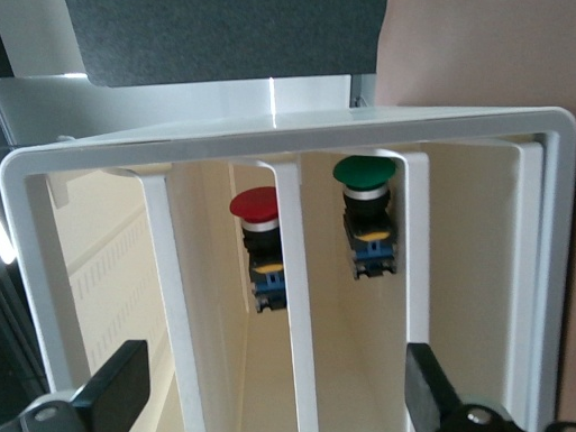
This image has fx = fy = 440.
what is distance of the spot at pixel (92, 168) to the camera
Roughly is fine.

8 inches

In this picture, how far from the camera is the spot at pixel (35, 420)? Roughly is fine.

4 inches

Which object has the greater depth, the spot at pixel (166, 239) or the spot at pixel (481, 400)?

The spot at pixel (481, 400)

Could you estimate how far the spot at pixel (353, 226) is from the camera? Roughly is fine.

11 inches

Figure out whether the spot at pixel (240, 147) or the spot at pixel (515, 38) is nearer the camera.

The spot at pixel (240, 147)

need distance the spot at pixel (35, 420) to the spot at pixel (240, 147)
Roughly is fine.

5 inches

